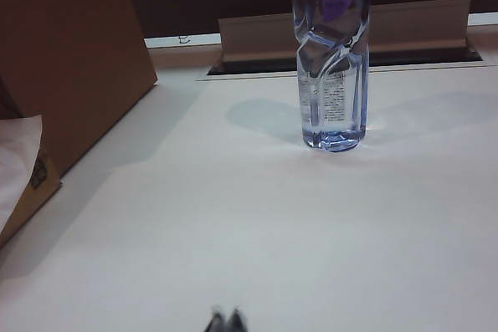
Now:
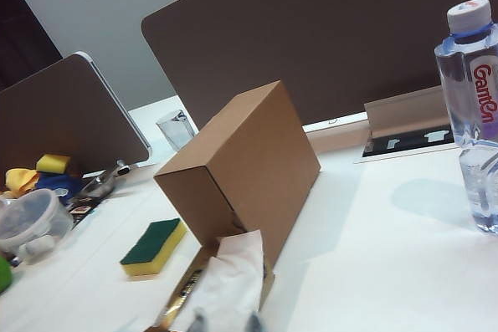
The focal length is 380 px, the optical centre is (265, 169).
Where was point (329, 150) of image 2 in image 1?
[172, 67]
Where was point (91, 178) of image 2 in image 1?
out of view
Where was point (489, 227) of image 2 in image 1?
[316, 144]
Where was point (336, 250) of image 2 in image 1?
[150, 160]
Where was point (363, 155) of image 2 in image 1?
[208, 73]
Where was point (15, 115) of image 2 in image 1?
out of view
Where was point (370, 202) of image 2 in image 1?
[203, 116]
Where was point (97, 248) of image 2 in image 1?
out of view
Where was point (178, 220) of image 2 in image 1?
out of view
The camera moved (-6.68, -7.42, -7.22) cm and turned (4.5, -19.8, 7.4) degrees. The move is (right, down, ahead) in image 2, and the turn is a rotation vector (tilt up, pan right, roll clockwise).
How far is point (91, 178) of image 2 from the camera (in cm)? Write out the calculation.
In image 1: out of view, so can't triangulate
Depth ≈ 118.6 cm
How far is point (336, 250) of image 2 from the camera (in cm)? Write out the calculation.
In image 1: (150, 160)
Lens distortion: small
With the camera's turn undone = (150, 160) rotated by (-4.5, 19.8, -7.4) degrees = (286, 196)
Shift in y = 196 - 250 = -54 px
Pixels from centre = 196 - 169 = 27 px
Depth = (focal length × move down - pixels from centre × move ahead) / shift = (380 × (-7.42) - 27 × (-7.22)) / (-54) = (-2819.6 - (-194.94)) / (-54) = -2624.66 / (-54) = 48.6 cm
